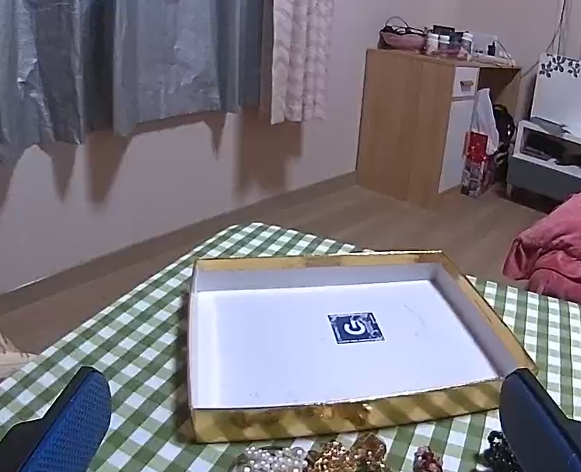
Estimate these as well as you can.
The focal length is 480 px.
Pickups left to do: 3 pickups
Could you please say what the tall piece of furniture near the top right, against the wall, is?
A wooden desk or cabinet.

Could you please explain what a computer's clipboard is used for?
It temporarily holds copied or cut content so that it can be pasted elsewhere.

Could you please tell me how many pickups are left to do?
There are 3 pickups left to do.

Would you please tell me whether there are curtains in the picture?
Yes, there are.

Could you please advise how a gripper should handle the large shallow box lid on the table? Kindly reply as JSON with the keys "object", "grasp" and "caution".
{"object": "shallow box lid", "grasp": "pinch one of the upright side walls gently near its middle", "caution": "use light force so the wall does not bend, and keep it level so nothing inside slides"}

So which is further, point (46, 34) or point (464, 98)? Return JSON.
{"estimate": "point (464, 98)"}

Is the shallow gold-edged white cardboard tray located at (470, 294) less than 100 cm out from the lens? Return JSON.
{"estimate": true}

Depth-wise, point (484, 340) or point (577, 266): which comes first? Return JSON.
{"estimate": "point (484, 340)"}

